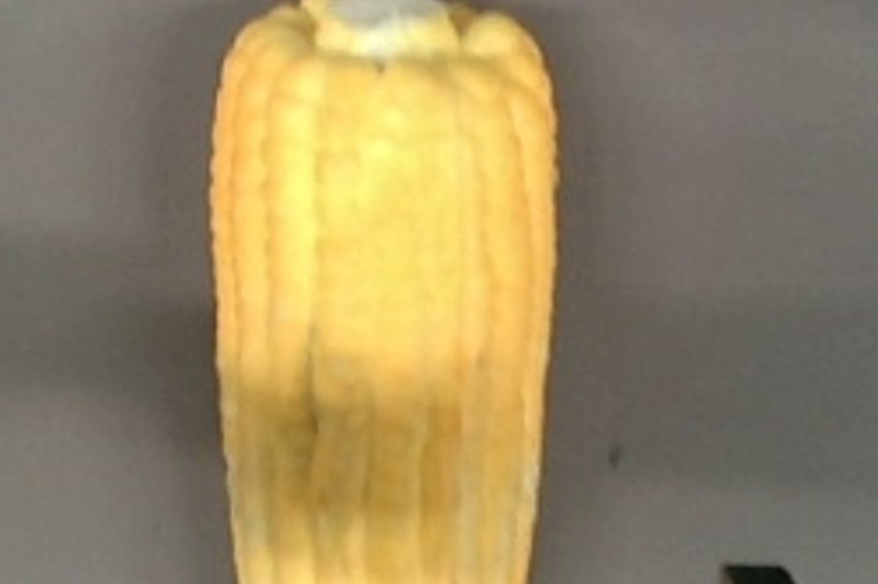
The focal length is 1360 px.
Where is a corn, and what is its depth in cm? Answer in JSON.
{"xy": [386, 117], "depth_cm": 18.0}
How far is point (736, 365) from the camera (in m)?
0.237
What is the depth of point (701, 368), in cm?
23.7
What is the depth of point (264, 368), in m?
0.191
